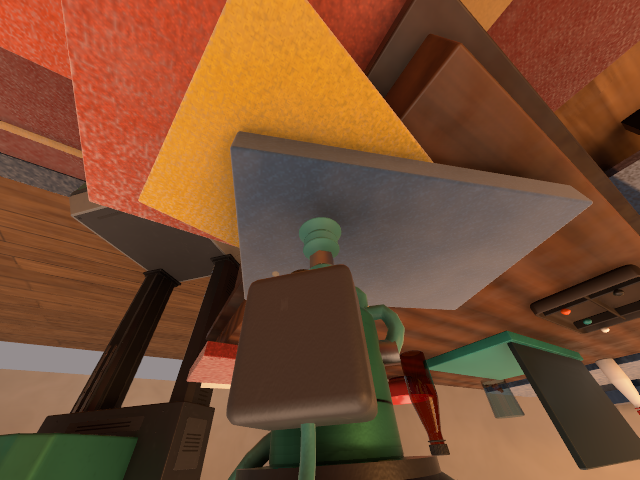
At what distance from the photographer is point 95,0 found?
0.484 ft

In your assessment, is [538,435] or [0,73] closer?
[0,73]

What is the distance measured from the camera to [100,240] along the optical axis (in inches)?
49.77

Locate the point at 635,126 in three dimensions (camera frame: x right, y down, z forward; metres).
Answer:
(1.205, -0.433, 0.882)

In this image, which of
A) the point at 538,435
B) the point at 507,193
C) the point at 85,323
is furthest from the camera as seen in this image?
the point at 85,323

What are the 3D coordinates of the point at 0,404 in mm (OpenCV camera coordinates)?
(-3507, 1806, 2535)

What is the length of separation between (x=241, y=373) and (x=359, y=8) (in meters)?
0.218

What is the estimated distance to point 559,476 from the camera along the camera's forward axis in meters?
1.450

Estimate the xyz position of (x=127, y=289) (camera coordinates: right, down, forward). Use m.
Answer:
(-1.351, 0.347, 1.621)

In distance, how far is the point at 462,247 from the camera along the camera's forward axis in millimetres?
187

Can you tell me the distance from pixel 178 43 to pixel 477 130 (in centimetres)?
21.7

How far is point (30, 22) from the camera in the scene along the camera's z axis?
0.307 m

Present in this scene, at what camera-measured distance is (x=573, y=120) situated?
91.0cm

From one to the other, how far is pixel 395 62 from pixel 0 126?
1363 mm

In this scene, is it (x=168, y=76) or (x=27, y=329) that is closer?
(x=168, y=76)

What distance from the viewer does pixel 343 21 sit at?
160mm

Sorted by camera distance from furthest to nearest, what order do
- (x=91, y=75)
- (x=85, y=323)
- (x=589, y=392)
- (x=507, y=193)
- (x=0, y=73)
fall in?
1. (x=85, y=323)
2. (x=0, y=73)
3. (x=589, y=392)
4. (x=91, y=75)
5. (x=507, y=193)

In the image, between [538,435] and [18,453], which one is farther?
[538,435]

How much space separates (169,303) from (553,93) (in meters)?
2.436

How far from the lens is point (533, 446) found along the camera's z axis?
1585 millimetres

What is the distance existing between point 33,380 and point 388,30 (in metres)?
4.686

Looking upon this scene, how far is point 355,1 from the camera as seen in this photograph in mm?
153

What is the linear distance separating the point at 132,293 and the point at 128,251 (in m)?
0.938
